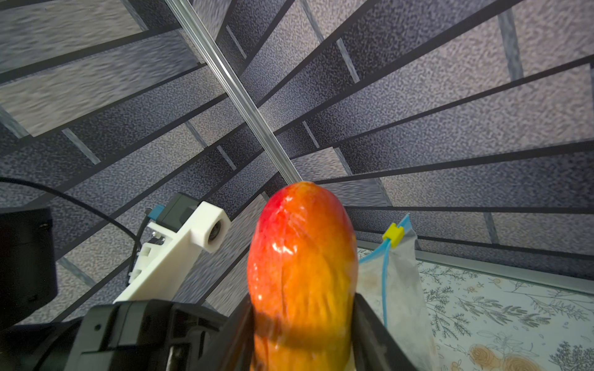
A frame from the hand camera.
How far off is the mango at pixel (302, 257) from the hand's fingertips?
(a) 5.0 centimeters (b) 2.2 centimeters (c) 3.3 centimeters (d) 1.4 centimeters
c
